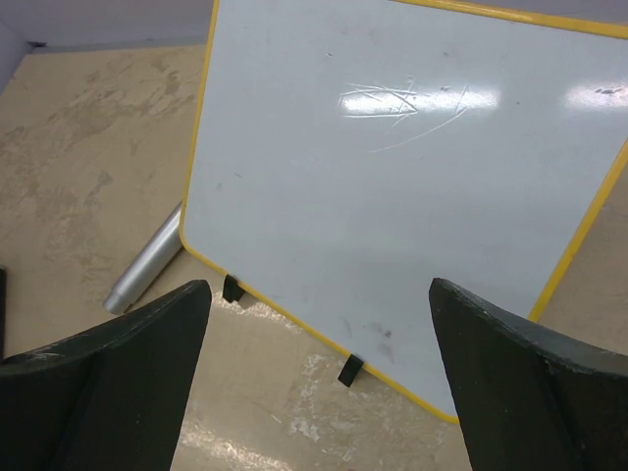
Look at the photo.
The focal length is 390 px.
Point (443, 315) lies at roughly 12.9 centimetres from the camera.
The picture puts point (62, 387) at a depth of 6.2 centimetres.
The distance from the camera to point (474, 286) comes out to 26.8 centimetres.
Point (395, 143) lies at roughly 28.2 centimetres from the camera.
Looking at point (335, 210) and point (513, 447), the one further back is point (335, 210).
